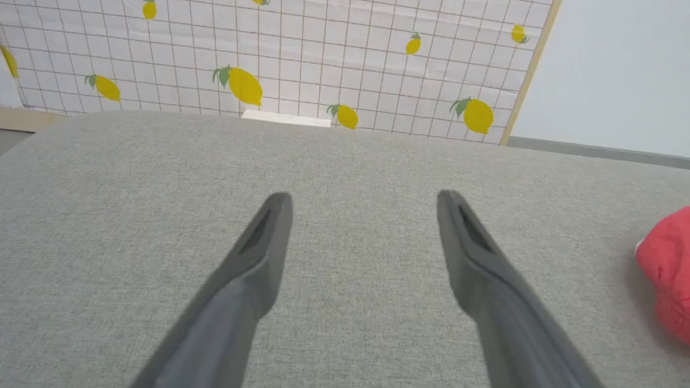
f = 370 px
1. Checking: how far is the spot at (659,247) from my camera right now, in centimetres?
25.3cm.
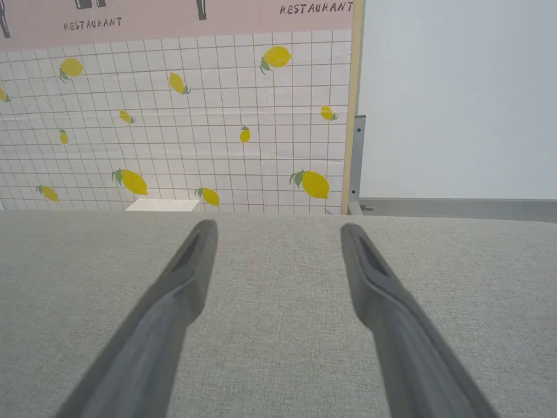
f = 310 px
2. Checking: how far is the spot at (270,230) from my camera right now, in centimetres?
40.6cm.
